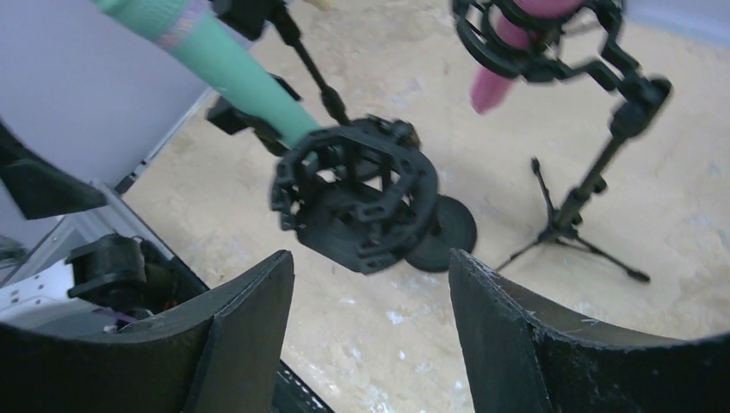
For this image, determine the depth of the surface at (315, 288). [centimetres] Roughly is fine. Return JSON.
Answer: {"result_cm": 54}
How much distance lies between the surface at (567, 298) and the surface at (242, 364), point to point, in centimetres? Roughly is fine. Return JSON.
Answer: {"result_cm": 45}
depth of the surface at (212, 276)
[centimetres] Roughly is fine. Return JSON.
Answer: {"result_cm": 58}
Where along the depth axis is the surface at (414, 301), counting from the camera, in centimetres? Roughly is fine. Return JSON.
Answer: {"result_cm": 49}
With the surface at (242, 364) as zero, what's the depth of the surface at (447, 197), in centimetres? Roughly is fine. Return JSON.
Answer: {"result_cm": 43}
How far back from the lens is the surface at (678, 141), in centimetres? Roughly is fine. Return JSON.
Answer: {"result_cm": 48}
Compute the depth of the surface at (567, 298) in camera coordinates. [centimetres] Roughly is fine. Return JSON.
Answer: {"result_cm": 45}
